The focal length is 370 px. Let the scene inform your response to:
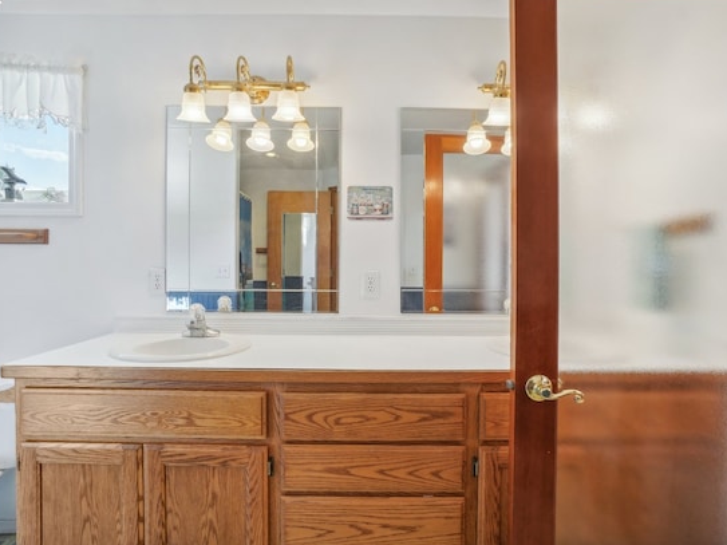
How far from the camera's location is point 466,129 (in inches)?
71.4

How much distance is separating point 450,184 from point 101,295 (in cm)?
180

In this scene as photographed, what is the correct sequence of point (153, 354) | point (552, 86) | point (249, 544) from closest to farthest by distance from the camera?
point (552, 86), point (249, 544), point (153, 354)

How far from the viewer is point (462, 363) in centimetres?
131

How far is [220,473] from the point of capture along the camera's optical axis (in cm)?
124

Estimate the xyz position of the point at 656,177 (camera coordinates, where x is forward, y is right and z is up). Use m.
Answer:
(0.95, 0.76, 0.25)

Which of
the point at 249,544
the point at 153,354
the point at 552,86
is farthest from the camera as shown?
the point at 153,354

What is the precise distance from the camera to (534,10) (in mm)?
905

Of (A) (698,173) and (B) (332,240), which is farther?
(B) (332,240)

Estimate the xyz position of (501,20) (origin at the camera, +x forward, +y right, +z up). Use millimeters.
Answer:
(1799, 670, 1221)

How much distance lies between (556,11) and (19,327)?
2508mm

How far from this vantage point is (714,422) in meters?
0.94

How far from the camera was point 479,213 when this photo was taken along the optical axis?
181 centimetres

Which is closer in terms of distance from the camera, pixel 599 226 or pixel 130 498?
pixel 599 226

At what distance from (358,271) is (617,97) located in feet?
3.93

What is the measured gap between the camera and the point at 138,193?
1.83 metres

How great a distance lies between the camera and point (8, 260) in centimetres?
182

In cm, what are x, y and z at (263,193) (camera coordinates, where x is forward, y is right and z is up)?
(180, -48, 38)

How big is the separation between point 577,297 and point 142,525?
1543mm

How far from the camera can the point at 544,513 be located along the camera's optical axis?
942 millimetres

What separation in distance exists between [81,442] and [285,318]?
2.86 ft

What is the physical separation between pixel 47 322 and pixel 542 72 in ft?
7.56

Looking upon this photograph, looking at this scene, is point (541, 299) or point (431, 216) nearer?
point (541, 299)
